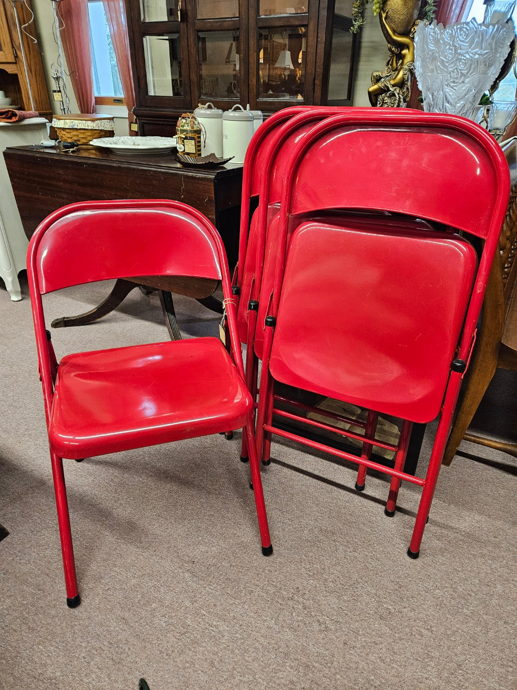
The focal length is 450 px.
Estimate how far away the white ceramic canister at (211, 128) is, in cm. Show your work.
Opposite edges: (208, 102), (208, 154)
Real size ≈ 19.7 cm
Size in the image = 154 - 102 = 52 px
Depth = focal length · real size / size in the image = 450 · 19.7 / 52 = 170.5 cm
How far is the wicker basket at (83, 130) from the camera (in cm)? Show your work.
Opposite edges: (52, 126), (114, 123)
Real size ≈ 27.5 cm
Size in the image = √((114 - 52)² + (126 - 123)²) = 62 px
Depth = focal length · real size / size in the image = 450 · 27.5 / 62 = 199.6 cm
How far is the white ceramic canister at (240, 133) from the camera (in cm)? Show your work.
Opposite edges: (237, 104), (237, 163)
Real size ≈ 21.6 cm
Size in the image = 163 - 104 = 59 px
Depth = focal length · real size / size in the image = 450 · 21.6 / 59 = 164.7 cm
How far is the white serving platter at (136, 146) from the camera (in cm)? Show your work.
Opposite edges: (93, 146), (182, 146)
Real size ≈ 36.0 cm
Size in the image = 182 - 93 = 89 px
Depth = focal length · real size / size in the image = 450 · 36.0 / 89 = 182.0 cm
